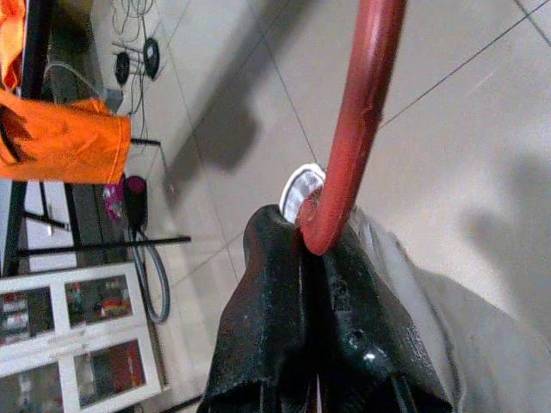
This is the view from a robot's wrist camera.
1. Please tell me the depth of point [9, 201] as seen from the camera. Reply in plain English.
Its depth is about 0.886 m.
2. Quick one: depth of point [509, 239]? Reply in plain English.
It's 0.682 m away.
3. What's the range from the camera to point [157, 62]? Reply in plain English.
Somewhere near 1.644 m.
4. Is point [501, 88] in excess of 0.3 m from the lens? Yes or no?
Yes
5. So how far away from us is point [328, 266] in this picture? Reply in plain English.
The camera is 0.066 m from point [328, 266].
6. What's the length of the vector from point [30, 114] to point [9, 201]? Reply in plain English.
0.334 m or so.
